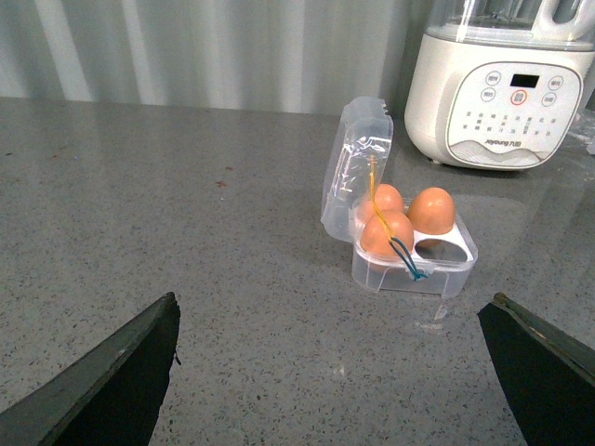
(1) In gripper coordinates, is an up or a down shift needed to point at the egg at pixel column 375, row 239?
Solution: down
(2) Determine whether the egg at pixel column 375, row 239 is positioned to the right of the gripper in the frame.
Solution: yes
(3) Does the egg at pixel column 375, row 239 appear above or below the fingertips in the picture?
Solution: above
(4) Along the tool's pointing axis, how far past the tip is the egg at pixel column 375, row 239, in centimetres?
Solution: 17.4
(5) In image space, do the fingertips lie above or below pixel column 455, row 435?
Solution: above
